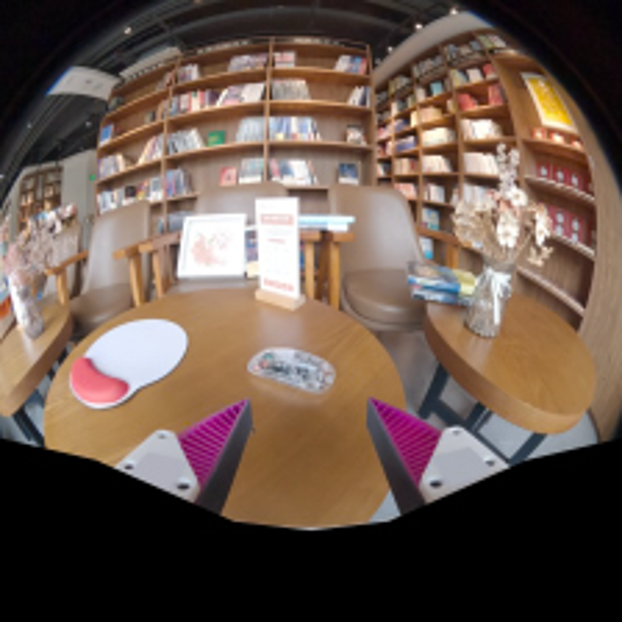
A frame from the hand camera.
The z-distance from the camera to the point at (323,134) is 71 inches.
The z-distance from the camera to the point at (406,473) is 3 inches.
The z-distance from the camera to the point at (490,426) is 28 inches.
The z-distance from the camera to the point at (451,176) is 81 inches.
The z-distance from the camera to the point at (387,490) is 7 inches.
